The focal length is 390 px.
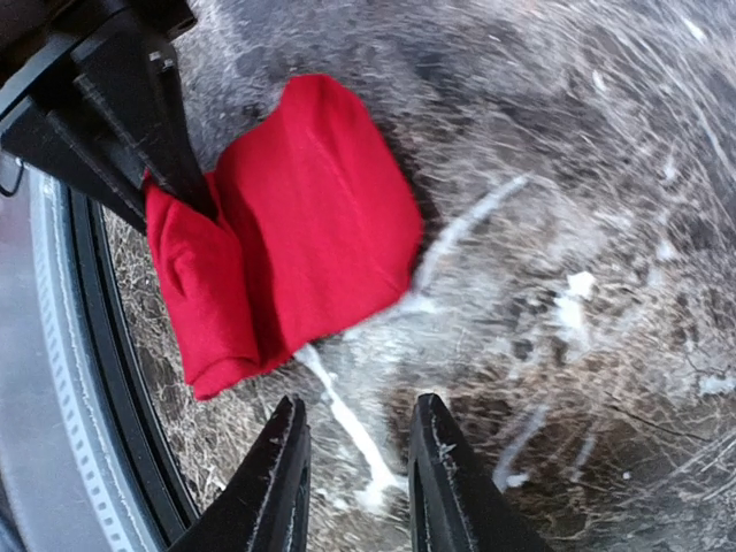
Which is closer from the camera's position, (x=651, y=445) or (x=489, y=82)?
(x=651, y=445)

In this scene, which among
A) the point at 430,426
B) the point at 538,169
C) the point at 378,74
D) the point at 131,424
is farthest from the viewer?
the point at 131,424

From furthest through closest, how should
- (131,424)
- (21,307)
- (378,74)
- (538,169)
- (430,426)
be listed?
1. (21,307)
2. (131,424)
3. (378,74)
4. (538,169)
5. (430,426)

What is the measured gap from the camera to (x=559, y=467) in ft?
0.28

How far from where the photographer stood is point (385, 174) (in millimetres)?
108

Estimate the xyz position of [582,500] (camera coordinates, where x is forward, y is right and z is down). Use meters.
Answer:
(0.081, 0.060, 0.059)

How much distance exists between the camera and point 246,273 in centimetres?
12.9

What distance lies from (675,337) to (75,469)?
33.2 cm

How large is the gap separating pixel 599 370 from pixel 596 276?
0.077 ft

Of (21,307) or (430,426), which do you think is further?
(21,307)

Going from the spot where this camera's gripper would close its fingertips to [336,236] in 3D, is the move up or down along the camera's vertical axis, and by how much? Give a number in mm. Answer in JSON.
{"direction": "up", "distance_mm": 42}

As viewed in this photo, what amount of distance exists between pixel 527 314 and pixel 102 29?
133 mm

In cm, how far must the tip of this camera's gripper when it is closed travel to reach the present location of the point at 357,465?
4.3

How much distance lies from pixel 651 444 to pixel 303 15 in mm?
190

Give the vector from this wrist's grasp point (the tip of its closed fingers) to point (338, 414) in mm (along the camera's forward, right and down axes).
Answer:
(37, -7, 13)

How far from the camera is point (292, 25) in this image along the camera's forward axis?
0.14m

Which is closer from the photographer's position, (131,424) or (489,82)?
(489,82)

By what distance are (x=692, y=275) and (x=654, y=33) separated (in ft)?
0.23

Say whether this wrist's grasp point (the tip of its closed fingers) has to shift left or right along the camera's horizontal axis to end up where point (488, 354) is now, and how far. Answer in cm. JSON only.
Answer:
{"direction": "right", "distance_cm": 3.3}

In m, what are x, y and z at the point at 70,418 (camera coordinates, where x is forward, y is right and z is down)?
(0.209, -0.196, 0.097)

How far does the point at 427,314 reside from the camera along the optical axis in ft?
0.35

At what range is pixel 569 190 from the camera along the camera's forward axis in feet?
0.30

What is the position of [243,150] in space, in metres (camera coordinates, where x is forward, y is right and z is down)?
(0.134, -0.041, -0.046)

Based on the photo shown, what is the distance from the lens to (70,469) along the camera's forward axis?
212 mm

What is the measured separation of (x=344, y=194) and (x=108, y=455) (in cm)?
19.9

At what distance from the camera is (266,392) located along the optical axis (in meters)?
0.13

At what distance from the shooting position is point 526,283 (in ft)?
0.31
